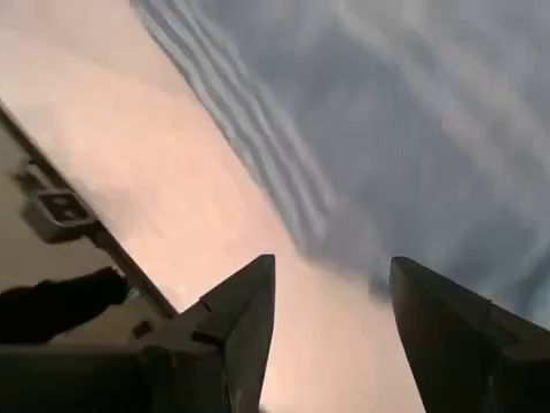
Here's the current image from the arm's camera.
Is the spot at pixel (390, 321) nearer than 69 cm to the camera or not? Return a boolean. True
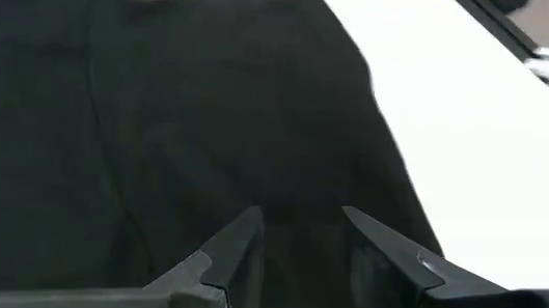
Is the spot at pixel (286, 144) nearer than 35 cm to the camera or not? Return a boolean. True
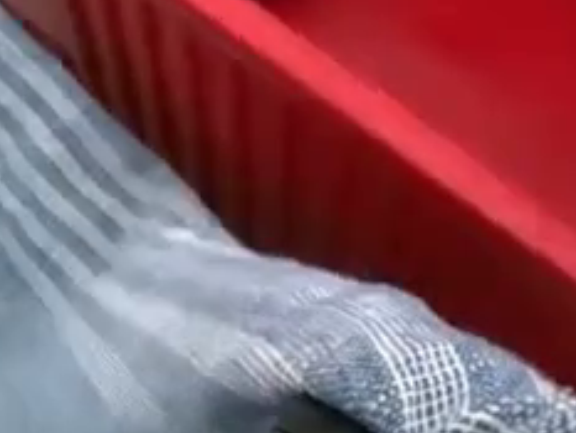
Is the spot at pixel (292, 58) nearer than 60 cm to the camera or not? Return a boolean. True
